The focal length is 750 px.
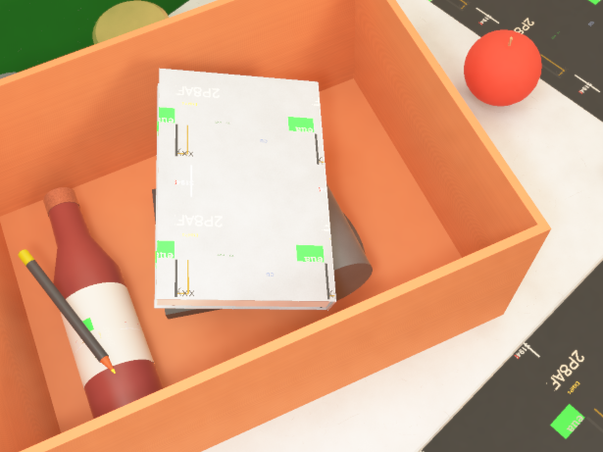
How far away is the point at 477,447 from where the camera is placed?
1.278 meters

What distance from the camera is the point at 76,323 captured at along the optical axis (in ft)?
1.972

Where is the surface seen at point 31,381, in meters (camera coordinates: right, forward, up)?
(-0.221, 0.610, -0.128)

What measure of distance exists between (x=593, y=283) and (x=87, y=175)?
1023 mm

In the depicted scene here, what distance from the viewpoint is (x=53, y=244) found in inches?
28.19

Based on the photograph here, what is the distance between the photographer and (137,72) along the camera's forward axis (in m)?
0.647

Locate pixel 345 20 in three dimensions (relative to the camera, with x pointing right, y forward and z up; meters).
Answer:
(0.042, 0.706, 0.194)

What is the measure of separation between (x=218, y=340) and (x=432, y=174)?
244 millimetres

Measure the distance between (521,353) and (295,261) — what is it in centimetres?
90.9

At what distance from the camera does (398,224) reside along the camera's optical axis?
2.326ft

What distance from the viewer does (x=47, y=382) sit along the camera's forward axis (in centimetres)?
65.4

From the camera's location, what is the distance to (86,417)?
63.8 centimetres

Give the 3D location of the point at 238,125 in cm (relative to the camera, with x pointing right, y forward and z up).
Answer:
(-5.0, 59.3, 8.0)

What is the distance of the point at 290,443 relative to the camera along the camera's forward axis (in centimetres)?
62.4

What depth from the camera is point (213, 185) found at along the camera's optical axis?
567 millimetres

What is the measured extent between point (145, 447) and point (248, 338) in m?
0.150

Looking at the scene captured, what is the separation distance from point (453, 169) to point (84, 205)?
35.9 cm
